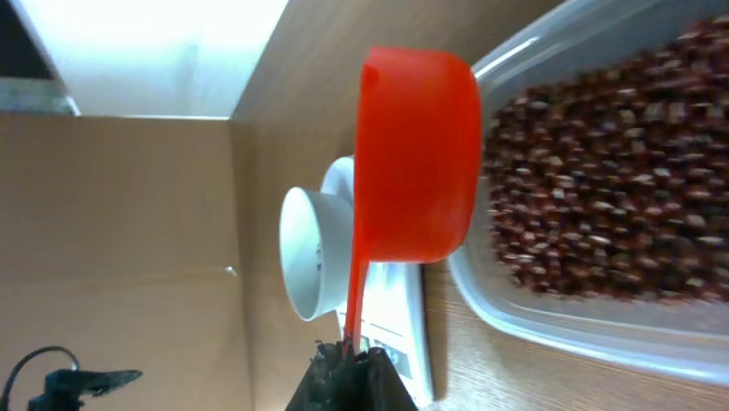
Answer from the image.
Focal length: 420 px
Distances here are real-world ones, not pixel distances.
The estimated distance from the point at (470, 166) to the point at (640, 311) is 4.1 in.
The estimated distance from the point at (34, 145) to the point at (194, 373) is 27.2 in.
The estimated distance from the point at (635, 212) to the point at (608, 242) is 0.6 in.
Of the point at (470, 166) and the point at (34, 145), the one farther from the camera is the point at (34, 145).
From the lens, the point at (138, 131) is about 43.5 in away.
